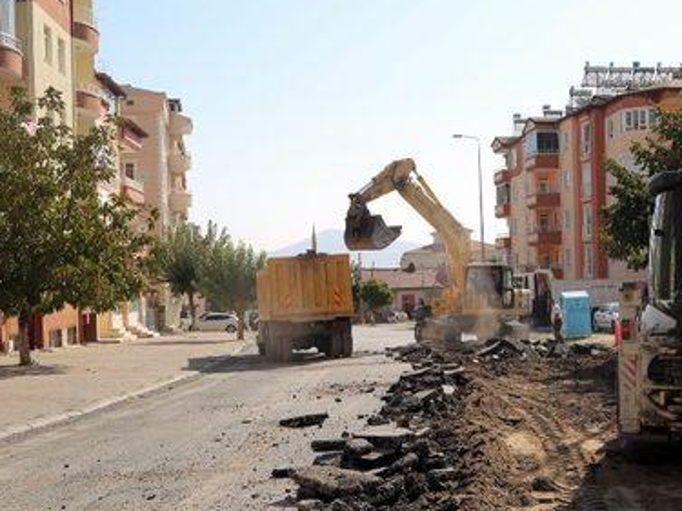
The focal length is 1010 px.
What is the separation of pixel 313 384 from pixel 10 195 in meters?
11.7

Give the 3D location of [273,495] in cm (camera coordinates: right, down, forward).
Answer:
(-59, 212, 896)

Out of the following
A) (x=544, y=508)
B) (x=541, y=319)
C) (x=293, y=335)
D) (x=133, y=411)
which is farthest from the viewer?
(x=541, y=319)

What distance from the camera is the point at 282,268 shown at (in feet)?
97.1

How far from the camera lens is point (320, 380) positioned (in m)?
21.9

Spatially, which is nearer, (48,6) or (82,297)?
(82,297)

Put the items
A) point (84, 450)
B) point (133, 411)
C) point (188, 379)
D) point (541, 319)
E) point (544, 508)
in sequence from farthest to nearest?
point (541, 319)
point (188, 379)
point (133, 411)
point (84, 450)
point (544, 508)

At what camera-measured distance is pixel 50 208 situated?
28.3 meters

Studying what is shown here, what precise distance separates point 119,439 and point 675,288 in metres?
8.12

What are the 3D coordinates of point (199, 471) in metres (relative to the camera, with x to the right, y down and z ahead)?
(-1.49, 2.28, 10.77)

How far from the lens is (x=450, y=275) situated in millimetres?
31877

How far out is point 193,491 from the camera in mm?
9543

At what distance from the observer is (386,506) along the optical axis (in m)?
7.49

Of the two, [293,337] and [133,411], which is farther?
[293,337]

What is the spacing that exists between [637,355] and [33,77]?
33.5m

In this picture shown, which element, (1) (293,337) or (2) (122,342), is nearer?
(1) (293,337)

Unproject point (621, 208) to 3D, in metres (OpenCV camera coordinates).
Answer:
(7.15, -1.22, 25.41)

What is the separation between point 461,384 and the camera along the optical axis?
1760 centimetres

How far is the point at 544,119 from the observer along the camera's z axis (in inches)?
2821

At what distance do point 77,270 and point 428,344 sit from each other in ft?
33.7

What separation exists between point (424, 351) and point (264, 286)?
5.42 metres

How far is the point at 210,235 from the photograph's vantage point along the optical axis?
6677 centimetres

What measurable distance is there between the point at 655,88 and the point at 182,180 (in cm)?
3951
